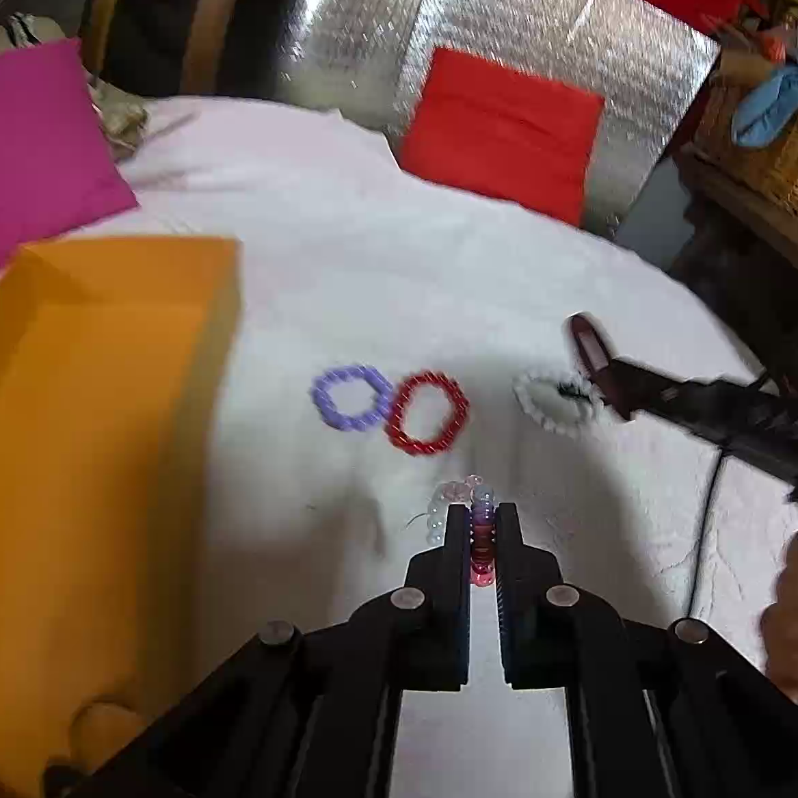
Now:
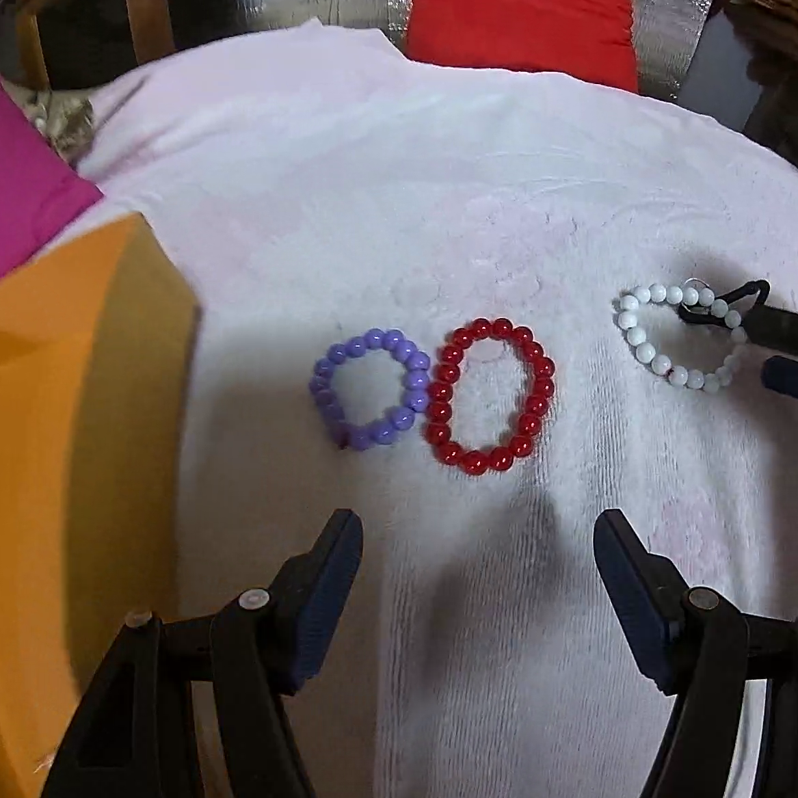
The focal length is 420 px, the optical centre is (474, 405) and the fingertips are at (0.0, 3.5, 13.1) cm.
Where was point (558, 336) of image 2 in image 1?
[474, 389]
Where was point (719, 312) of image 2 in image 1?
[585, 391]
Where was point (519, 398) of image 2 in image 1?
[445, 419]
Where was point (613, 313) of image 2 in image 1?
[511, 382]
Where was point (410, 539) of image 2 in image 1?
[369, 486]
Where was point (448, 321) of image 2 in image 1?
[406, 368]
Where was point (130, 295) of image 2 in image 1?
[224, 299]
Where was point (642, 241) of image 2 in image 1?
[543, 341]
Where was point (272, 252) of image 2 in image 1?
[290, 299]
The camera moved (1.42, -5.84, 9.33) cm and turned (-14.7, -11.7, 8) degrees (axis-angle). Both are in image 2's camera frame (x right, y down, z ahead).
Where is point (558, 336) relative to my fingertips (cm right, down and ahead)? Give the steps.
In image 1: (474, 389)
Lens distortion: small
Without the rotation = (474, 389) rotated by (14.7, 11.7, -8) degrees = (553, 270)
Parallax in y = 270 - 336 = -66 px
Pixels from centre = 270 - 405 = -135 px
Depth = (focal length * move down - pixels from centre * move ahead) / parallax = (420 * (-5.84) - (-135) * 9.33) / (-66) = (-2452.8 - (-1259.55)) / (-66) = -1193.25 / (-66) = 18.1 cm
Right of the camera = (x - centre x) * depth / focal length = (558 - 474) * 18.1 / 420 = 3.6 cm
Down from the camera = (y - centre y) * depth / focal length = (336 - 405) * 18.1 / 420 = -3.0 cm
From the fingertips = (right, down, depth) - fingertips = (3.6, -3.0, 18.1) - (0.0, 3.5, 13.1) = (3.6, -6.5, 5.0) cm
Between the fingers? no
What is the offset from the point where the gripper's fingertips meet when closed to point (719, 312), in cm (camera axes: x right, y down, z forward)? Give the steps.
In image 1: (585, 391)
Lens distortion: too large to triangulate
Depth: about 18.8 cm
Right of the camera: about 12.7 cm
Down from the camera: about -4.8 cm
From the fingertips = (right, down, depth) - fingertips = (12.7, -4.8, 18.8) - (0.0, 3.5, 13.1) = (12.7, -8.3, 5.7) cm
Between the fingers? no
